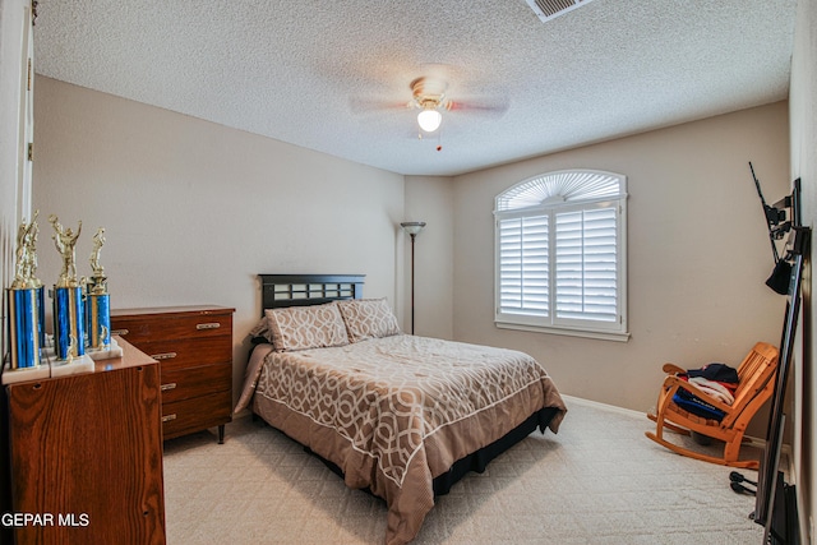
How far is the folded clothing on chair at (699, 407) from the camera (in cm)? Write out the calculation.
Edges: (674, 393), (722, 420)
Physical span: about 39.7 cm
Span in pixels = sqrt((722 - 674)^2 + (420 - 393)^2) = 55 px
Focal length: about 370 px
Depth = focal length * physical span / span in pixels = 370 * 39.7 / 55 = 267.1 cm
